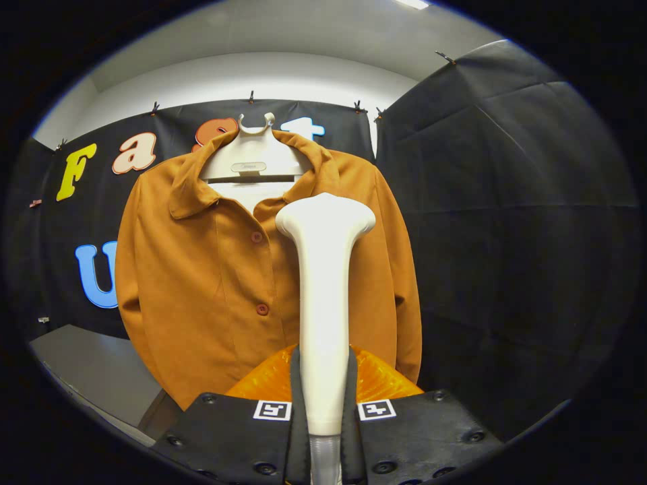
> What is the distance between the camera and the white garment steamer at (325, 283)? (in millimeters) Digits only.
127
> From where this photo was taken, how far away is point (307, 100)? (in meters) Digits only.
0.916
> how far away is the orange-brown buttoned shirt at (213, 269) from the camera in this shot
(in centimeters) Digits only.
24.6
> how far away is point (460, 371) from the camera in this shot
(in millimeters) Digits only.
488
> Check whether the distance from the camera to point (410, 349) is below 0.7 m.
yes
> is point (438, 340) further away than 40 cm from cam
yes
